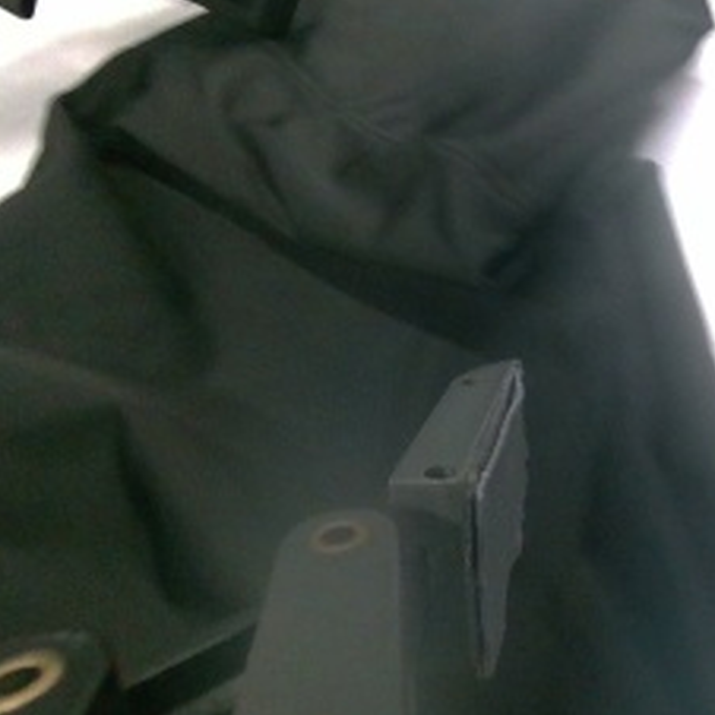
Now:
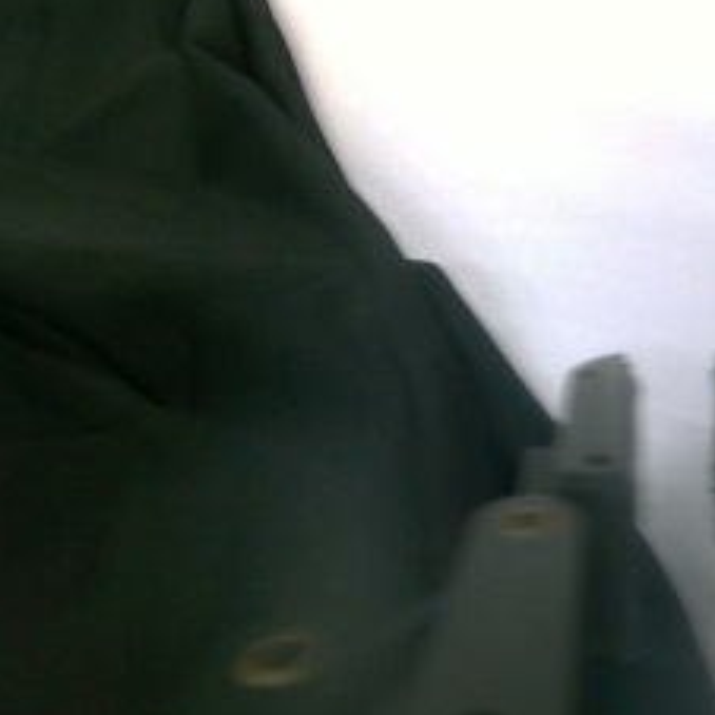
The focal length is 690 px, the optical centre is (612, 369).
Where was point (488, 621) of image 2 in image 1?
on the gripper
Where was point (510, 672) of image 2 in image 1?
on the gripper
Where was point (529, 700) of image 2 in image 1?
on the gripper
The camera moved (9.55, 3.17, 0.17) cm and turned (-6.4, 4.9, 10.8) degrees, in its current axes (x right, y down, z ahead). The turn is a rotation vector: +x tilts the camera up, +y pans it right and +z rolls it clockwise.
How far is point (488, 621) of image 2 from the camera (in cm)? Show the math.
In image 1: it moves with the camera, so can't triangulate
Estimated depth ≈ 5.8 cm
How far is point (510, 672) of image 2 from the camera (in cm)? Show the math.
In image 1: it moves with the camera, so can't triangulate
Estimated depth ≈ 5.2 cm
